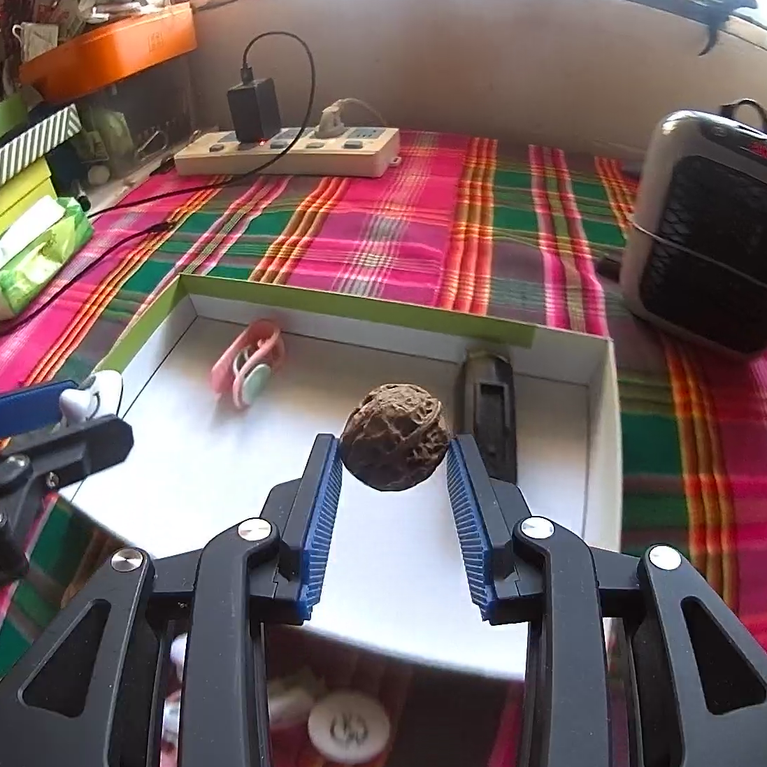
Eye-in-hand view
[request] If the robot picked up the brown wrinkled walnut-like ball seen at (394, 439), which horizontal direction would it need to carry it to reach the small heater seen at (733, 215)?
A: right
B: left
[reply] A
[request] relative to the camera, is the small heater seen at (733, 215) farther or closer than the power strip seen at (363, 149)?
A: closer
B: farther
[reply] A
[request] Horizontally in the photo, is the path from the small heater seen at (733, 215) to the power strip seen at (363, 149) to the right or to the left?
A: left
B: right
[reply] A
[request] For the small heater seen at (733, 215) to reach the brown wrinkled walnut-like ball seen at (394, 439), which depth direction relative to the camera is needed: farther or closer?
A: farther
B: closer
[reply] B
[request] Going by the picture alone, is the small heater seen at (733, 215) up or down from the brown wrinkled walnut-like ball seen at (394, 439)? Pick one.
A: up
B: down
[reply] A
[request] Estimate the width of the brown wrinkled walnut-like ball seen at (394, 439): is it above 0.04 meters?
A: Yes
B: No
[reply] B
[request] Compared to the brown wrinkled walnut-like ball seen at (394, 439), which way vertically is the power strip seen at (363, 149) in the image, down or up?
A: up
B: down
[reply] A
